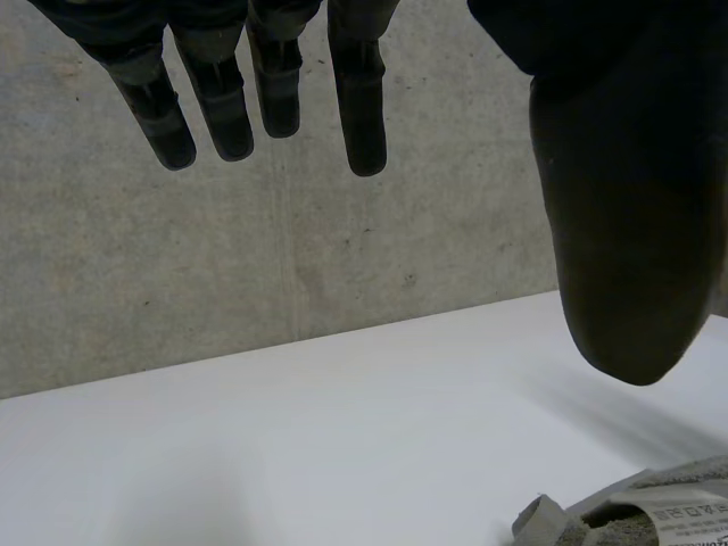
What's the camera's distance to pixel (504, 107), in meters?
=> around 0.789 m
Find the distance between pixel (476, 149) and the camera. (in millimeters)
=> around 785 mm
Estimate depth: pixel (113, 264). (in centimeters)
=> around 60.6 cm
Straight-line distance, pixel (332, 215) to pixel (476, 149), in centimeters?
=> around 28.7 cm
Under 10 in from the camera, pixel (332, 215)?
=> no
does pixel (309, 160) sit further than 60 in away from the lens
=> no
